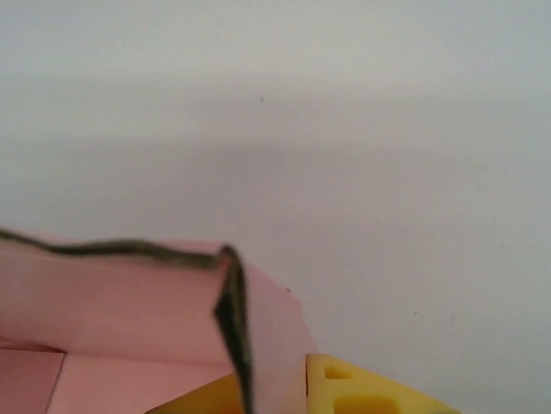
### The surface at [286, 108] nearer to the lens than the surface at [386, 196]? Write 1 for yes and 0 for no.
0

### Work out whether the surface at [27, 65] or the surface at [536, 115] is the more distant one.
the surface at [27, 65]

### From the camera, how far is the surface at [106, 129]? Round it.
roughly 31 cm

